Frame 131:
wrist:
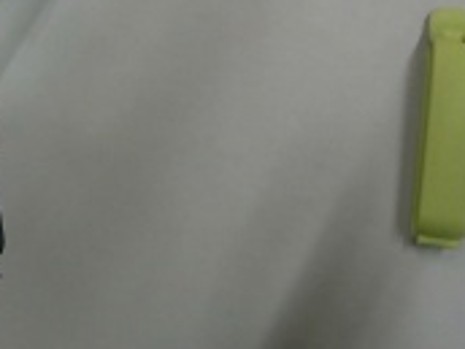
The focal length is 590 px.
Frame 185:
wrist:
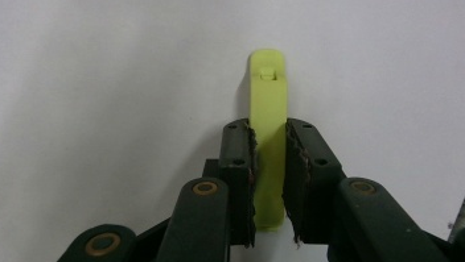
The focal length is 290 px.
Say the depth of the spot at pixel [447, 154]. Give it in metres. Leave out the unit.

0.115

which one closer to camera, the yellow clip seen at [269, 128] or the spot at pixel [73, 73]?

yellow clip seen at [269, 128]

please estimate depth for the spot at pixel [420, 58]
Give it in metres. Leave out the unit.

0.114

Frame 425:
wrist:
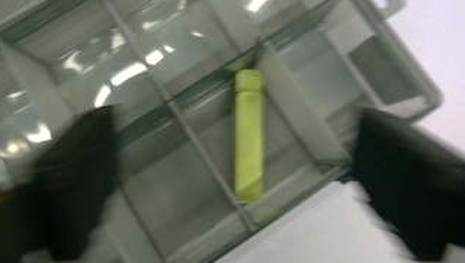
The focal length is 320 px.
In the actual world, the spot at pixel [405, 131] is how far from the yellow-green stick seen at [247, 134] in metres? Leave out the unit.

0.087

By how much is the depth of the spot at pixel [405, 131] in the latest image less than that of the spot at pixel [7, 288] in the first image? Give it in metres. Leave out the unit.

0.085

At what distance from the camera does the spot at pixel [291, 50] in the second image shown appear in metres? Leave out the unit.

0.112

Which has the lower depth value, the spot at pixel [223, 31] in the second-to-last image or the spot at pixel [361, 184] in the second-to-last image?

spot at pixel [361, 184] in the second-to-last image

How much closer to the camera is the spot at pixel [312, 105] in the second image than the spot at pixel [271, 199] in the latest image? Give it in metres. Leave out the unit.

0.048

